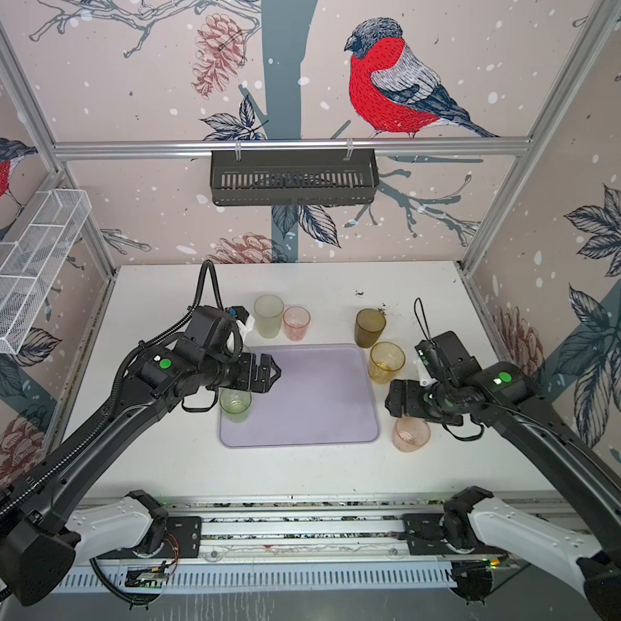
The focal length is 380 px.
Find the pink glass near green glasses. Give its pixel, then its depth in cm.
(296, 319), 105.7 cm
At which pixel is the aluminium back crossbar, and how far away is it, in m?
(219, 148), 0.938 m
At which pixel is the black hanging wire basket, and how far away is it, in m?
(238, 178), 0.952 m
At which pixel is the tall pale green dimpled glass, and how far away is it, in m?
(268, 309), 0.986 m
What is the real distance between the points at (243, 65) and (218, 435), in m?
0.839
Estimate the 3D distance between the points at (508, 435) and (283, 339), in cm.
61.8
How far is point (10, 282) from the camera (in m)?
0.764
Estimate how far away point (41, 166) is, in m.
0.935
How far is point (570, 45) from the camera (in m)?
0.792
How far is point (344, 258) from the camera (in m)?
1.250
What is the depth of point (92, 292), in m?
1.195
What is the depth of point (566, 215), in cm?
83.4
